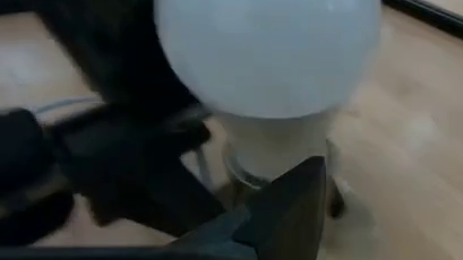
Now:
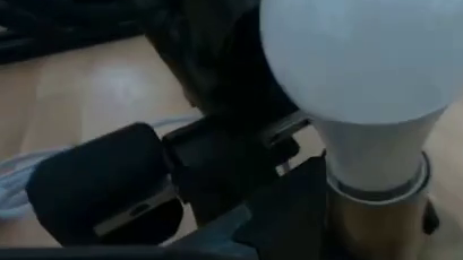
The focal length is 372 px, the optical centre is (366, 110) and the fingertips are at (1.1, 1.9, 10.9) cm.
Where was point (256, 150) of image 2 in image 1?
[160, 139]
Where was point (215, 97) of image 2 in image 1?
[115, 84]
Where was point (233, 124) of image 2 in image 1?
[136, 112]
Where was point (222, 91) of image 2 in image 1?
[122, 77]
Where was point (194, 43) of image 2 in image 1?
[88, 25]
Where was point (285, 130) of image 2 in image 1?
[195, 117]
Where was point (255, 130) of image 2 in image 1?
[161, 117]
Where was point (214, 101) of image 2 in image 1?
[114, 87]
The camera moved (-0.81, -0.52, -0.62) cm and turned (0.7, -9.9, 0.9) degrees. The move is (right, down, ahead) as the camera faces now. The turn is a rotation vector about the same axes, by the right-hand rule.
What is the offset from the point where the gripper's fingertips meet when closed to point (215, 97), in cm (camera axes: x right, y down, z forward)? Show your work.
In image 1: (115, 84)
Lens distortion: too large to triangulate
Depth by eye ≈ 16.3 cm
Right of the camera = (x - centre x) · depth / focal length = (215 - 366) · 16.3 / 372 = -6.6 cm
Down from the camera = (y - centre y) · depth / focal length = (97 - 110) · 16.3 / 372 = -0.6 cm
Offset = (right, down, depth) - fingertips = (-6.6, -0.6, 16.3) - (1.1, 1.9, 10.9) = (-7.7, -2.5, 5.4) cm
Between the fingers? no
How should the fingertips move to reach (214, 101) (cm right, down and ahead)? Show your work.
In image 1: (114, 87)
Lens distortion: too large to triangulate
Depth by eye ≈ 16.4 cm
Right of the camera = (x - centre x) · depth / focal length = (214 - 366) · 16.4 / 372 = -6.7 cm
Down from the camera = (y - centre y) · depth / focal length = (101 - 110) · 16.4 / 372 = -0.4 cm
Offset = (right, down, depth) - fingertips = (-6.7, -0.4, 16.4) - (1.1, 1.9, 10.9) = (-7.8, -2.3, 5.5) cm
Between the fingers? no
